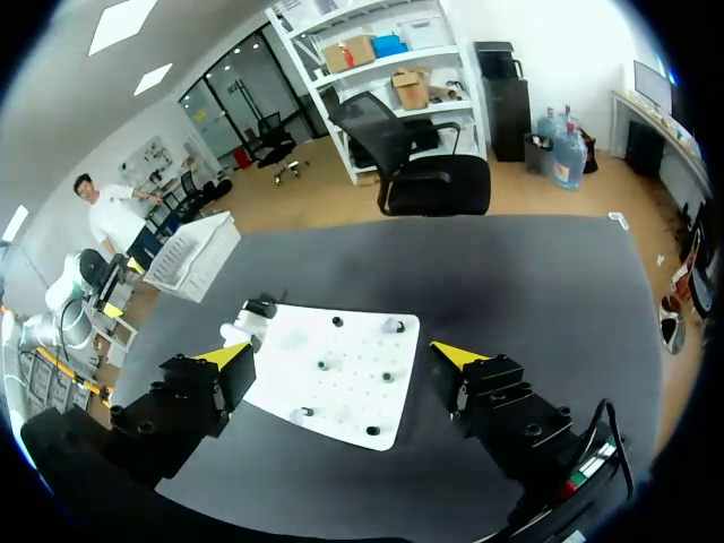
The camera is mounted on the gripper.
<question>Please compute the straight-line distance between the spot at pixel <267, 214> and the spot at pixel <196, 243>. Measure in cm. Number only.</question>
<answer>178.0</answer>
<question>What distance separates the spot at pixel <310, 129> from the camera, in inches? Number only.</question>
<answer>141.0</answer>
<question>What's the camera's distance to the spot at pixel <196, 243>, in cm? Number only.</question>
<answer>71.7</answer>
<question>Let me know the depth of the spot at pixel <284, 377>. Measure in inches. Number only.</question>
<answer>11.0</answer>
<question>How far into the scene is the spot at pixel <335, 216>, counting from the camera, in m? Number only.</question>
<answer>1.886</answer>
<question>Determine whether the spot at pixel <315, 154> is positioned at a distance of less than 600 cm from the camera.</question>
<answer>yes</answer>
